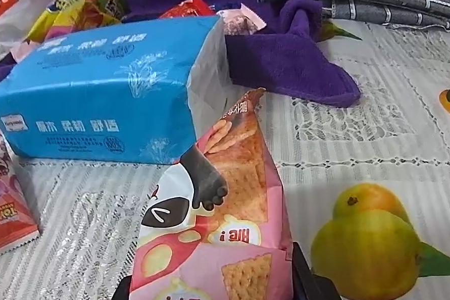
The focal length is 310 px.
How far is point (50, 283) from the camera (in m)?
0.128
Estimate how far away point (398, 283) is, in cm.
11.3
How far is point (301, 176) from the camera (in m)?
0.161
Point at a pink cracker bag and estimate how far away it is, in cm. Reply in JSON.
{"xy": [216, 266], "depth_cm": 7.7}
